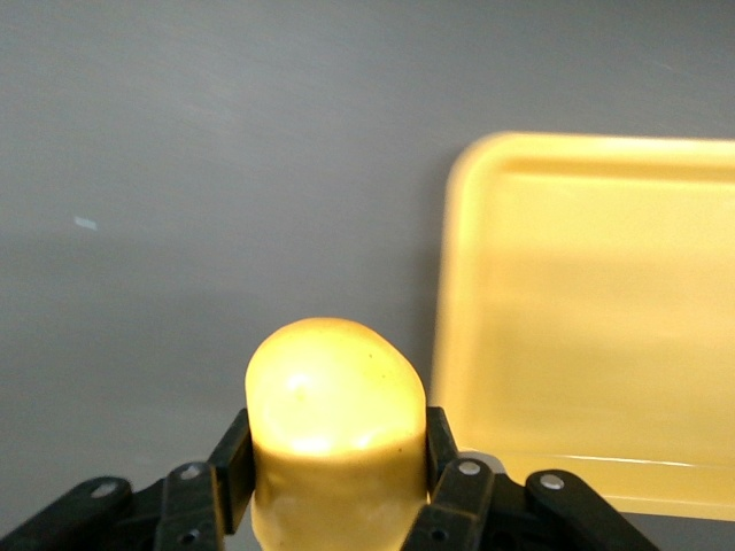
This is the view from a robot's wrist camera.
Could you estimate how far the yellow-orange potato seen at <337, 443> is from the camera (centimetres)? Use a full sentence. Relative to the camera, the yellow-orange potato seen at <337, 443> sits at a depth of 13.1 centimetres.
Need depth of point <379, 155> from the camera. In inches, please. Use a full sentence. Seen from the camera, point <379, 155> lies at a depth of 11.8 inches.
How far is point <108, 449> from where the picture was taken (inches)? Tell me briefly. The distance between the lens and point <108, 449> is 14.6 inches.
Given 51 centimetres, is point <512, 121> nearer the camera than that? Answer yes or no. yes
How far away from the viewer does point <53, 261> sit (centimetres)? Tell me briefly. The range from the camera to point <53, 261> is 33.5 centimetres.
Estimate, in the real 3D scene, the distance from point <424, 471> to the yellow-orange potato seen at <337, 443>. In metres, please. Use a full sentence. The distance of point <424, 471> from the yellow-orange potato seen at <337, 443> is about 0.032 metres.
